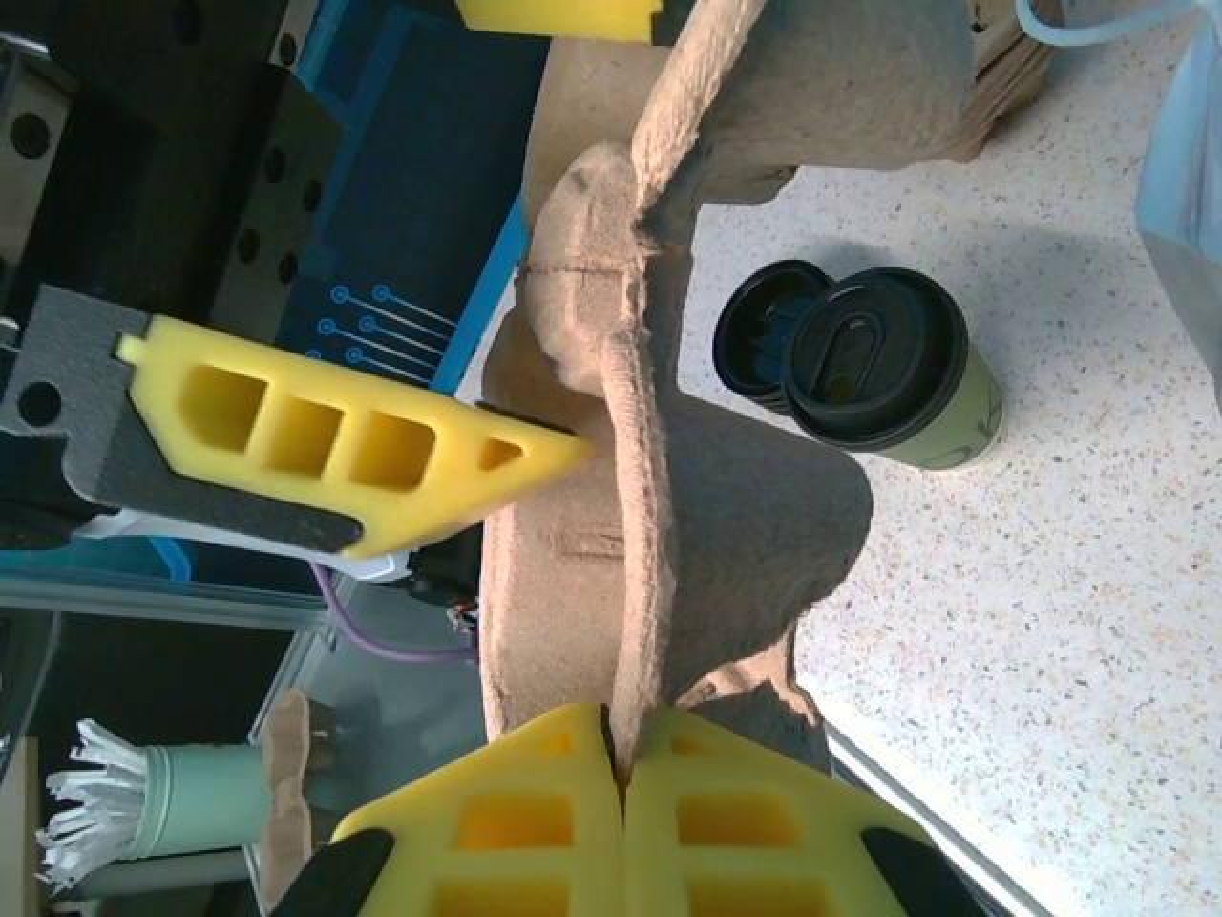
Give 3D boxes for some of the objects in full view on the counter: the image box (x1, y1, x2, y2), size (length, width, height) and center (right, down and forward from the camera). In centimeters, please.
green cup with black lid: [781, 267, 1004, 472], [8.2, 7.5, 12.6], [15.5, -3.3, 37.7] cm

